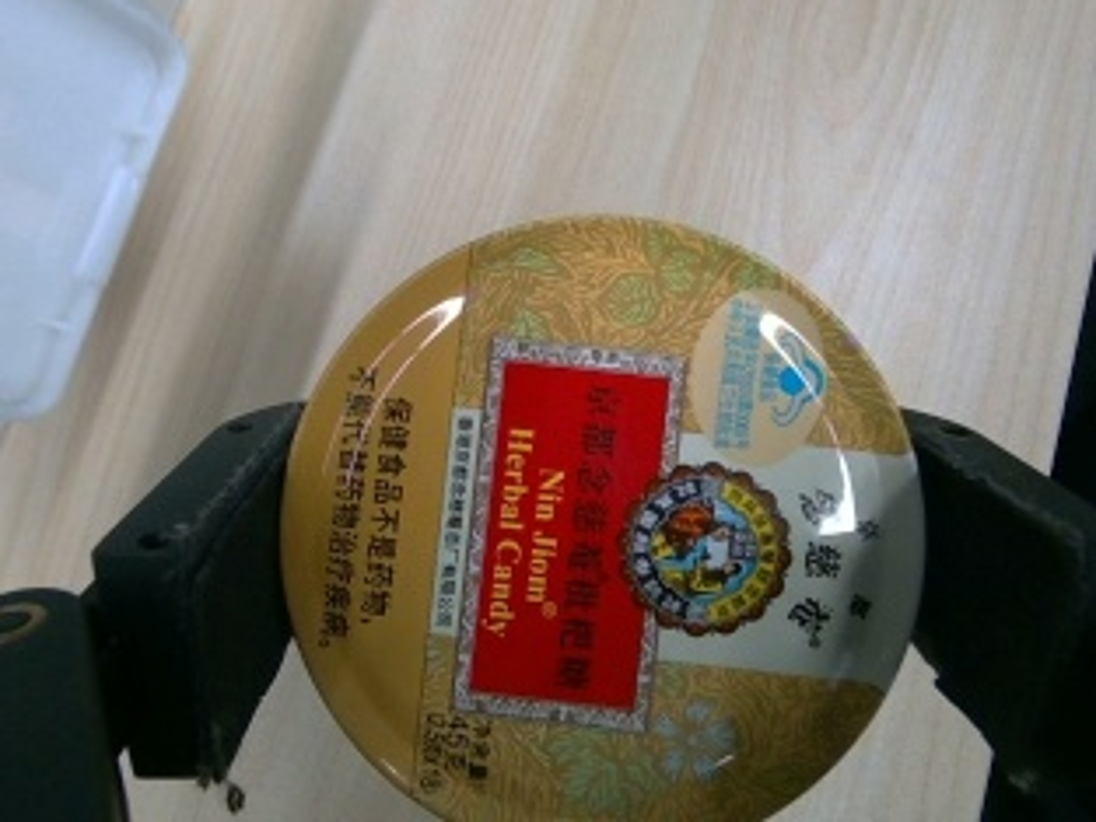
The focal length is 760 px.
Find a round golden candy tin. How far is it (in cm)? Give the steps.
Position in the image: (604, 533)
Opposite edges: (285, 517), (919, 517)
Size in pixels = 919 − 285 = 634 px
Physical size ≈ 6.7 cm
Depth = focal length × physical size ÷ size in pixels = 760 × 6.7 ÷ 634 = 8.0 cm
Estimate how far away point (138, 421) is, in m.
0.174
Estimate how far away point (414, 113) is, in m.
0.185
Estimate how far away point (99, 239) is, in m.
0.123
